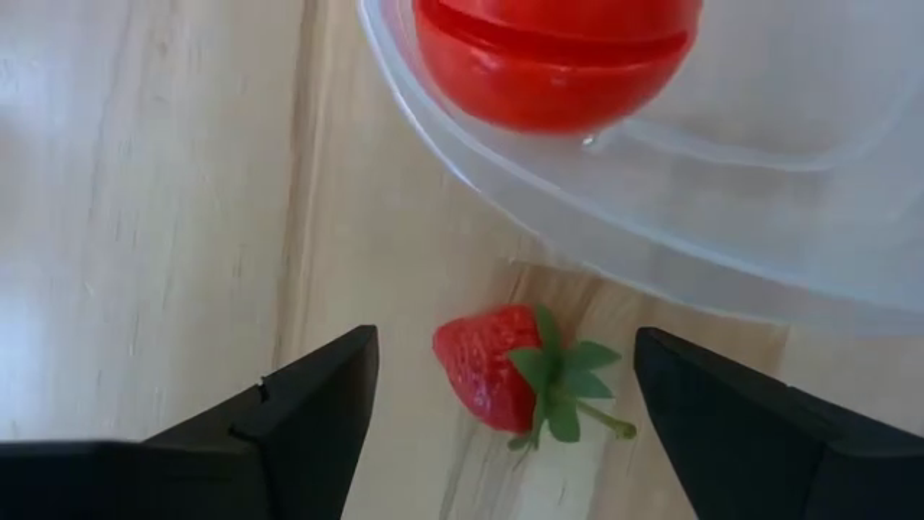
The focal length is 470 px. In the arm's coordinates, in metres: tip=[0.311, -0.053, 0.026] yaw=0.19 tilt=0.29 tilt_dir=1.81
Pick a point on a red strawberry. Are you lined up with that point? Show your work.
Red strawberry: pixel (498, 370)
Where the gripper would land: (503, 329)
Offset right in the picture ≈ -0.001 m
Offset up in the picture ≈ -0.011 m
Picture right, in the arm's axes = (cos(yaw), sin(yaw)) = (cos(0.19), sin(0.19)) = (0.982, 0.189)
Picture up, in the arm's axes = (-sin(yaw), cos(yaw)) = (-0.189, 0.982)
Move = offset right · picture right + offset up · picture up = -0.001 · (0.982, 0.189) + (-0.011) · (-0.189, 0.982) = (0.001, -0.011) m
Target = tip + move = (0.311, -0.053) + (0.001, -0.011) = (0.312, -0.064) m
Length of the move = √(0.001² + (-0.011)²) = 0.011 m
Lined up (within 0.02 m)? 0.011 < 0.02, so yes
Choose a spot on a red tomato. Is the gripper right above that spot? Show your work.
Red tomato: pixel (556, 59)
Where the gripper would land: (503, 329)
Offset right in the picture ≈ 0.007 m
Offset up in the picture ≈ 0.060 m
Picture right, in the arm's axes = (cos(yaw), sin(yaw)) = (cos(0.19), sin(0.19)) = (0.982, 0.189)
Picture up, in the arm's axes = (-sin(yaw), cos(yaw)) = (-0.189, 0.982)
Move = offset right · picture right + offset up · picture up = 0.007 · (0.982, 0.189) + 0.060 · (-0.189, 0.982) = (-0.004, 0.060) m
Target = tip + move = (0.311, -0.053) + (-0.004, 0.060) = (0.307, 0.007) m
Length of the move = √((-0.004)² + 0.060²) = 0.060 m
Lined up (within 0.02 m)? 0.060 ≥ 0.02, so no
